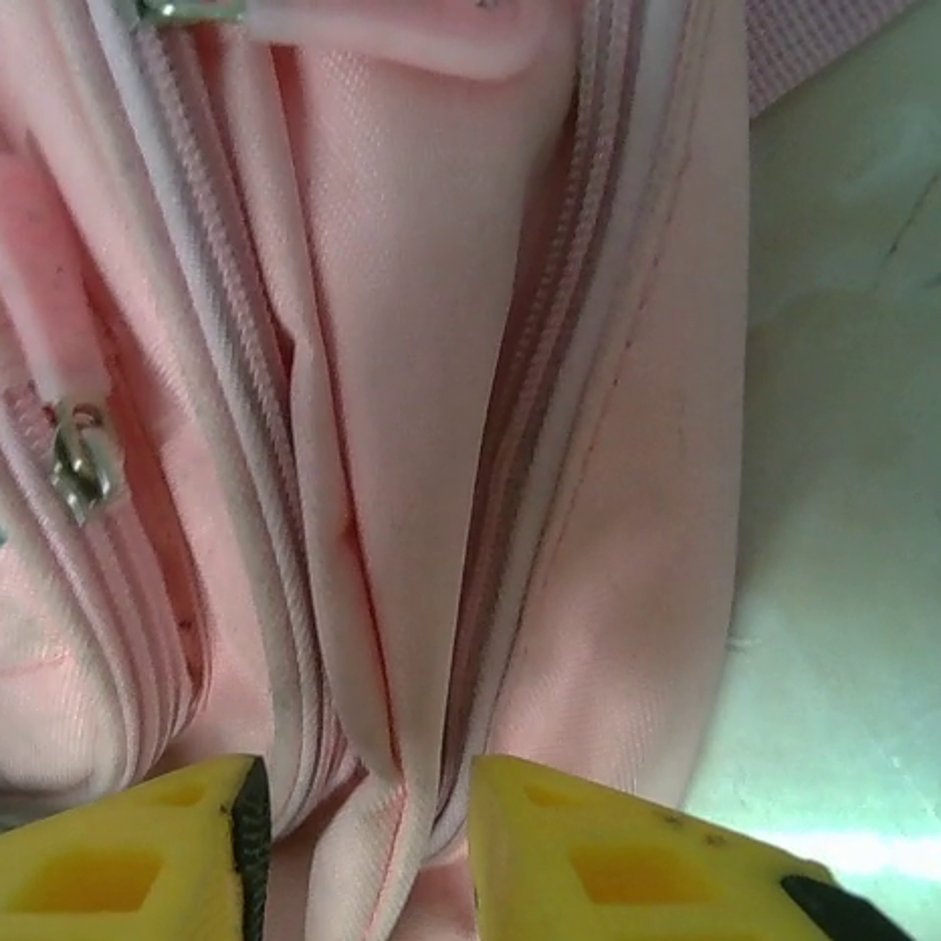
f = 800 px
**Is the closest approach of the TCP's axis to the student bag near <412, 507> within 14 millimetres?**
nope

**How far forward must the end effector still travel before its fingertips draw even with the student bag near <412, 507>?**
about 24 millimetres

